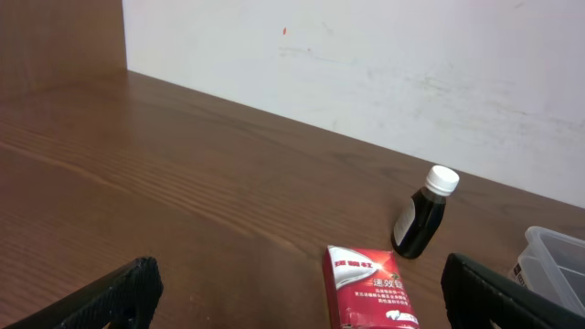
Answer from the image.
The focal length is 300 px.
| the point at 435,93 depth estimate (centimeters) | 52.7 |
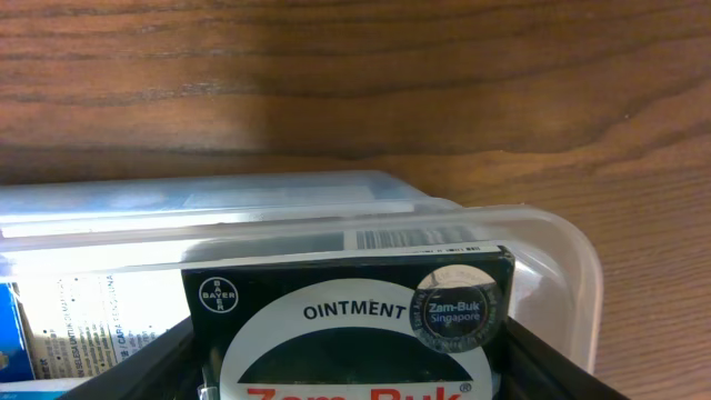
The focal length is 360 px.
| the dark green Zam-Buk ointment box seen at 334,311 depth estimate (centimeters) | 6.8 |
